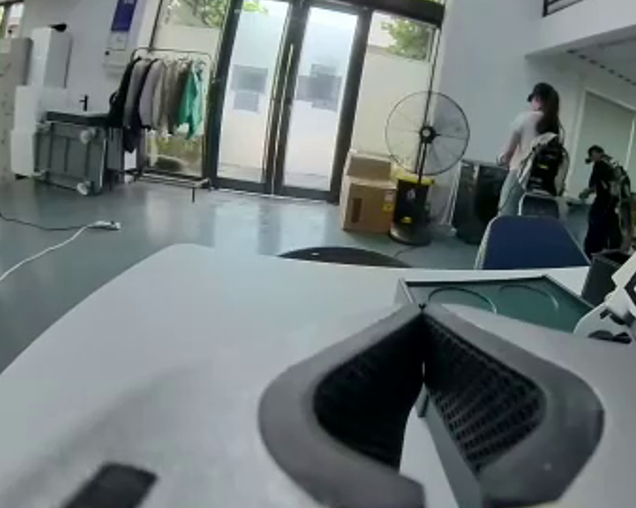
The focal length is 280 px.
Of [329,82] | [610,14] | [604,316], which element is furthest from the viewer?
[329,82]

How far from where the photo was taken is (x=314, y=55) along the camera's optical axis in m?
3.002

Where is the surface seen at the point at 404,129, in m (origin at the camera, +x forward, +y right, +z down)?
(2.690, 0.866, -1.291)

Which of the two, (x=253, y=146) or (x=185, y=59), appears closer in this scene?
(x=185, y=59)

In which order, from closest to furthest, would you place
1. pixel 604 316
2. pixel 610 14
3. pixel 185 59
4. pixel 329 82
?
pixel 604 316, pixel 610 14, pixel 185 59, pixel 329 82

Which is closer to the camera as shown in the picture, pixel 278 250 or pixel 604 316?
pixel 604 316

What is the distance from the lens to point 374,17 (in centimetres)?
272.8

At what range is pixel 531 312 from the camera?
300 mm

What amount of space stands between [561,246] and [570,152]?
409.0 cm

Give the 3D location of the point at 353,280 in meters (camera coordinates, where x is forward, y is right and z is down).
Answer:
(0.523, 0.062, 0.048)

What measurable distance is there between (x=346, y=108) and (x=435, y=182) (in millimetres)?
1460

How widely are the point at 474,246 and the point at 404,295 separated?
2850mm

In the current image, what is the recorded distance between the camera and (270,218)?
3091 millimetres

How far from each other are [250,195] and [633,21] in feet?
15.376

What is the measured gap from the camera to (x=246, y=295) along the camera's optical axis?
446mm

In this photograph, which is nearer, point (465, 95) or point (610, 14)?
point (610, 14)

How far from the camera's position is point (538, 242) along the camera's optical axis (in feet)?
2.298

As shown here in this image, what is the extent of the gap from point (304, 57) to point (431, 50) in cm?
167.6

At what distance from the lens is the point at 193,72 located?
266.5cm

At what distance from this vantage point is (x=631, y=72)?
1946 mm

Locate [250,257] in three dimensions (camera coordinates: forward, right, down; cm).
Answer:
(55.0, -12.2, 0.9)

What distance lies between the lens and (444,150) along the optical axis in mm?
2459

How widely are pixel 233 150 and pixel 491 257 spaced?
353.1 cm
